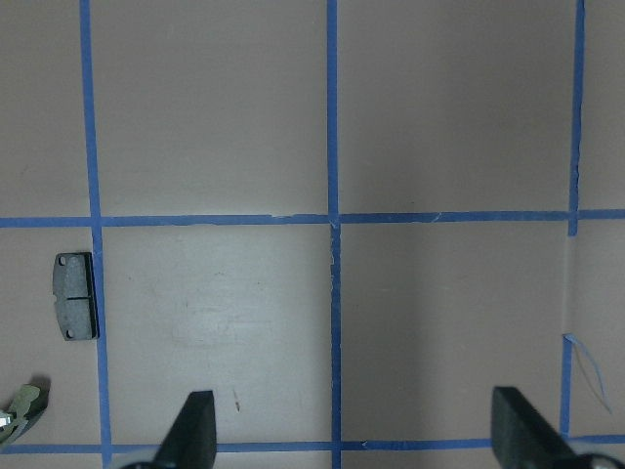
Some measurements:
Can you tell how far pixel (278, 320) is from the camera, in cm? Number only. 46.6
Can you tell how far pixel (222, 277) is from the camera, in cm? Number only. 46.2
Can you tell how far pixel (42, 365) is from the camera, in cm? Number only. 46.8
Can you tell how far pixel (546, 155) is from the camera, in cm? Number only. 45.4
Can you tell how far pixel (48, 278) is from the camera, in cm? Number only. 46.0
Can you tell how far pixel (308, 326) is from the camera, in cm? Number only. 46.7
